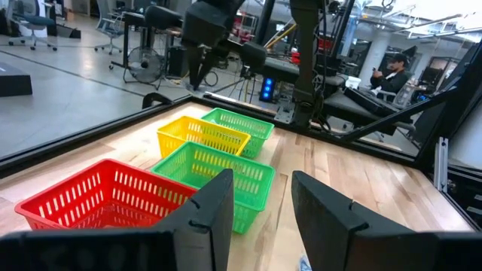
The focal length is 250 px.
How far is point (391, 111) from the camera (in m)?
1.046
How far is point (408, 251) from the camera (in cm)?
4.2
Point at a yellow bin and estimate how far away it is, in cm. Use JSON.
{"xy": [190, 129], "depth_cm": 56.8}
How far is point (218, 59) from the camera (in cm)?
37.8
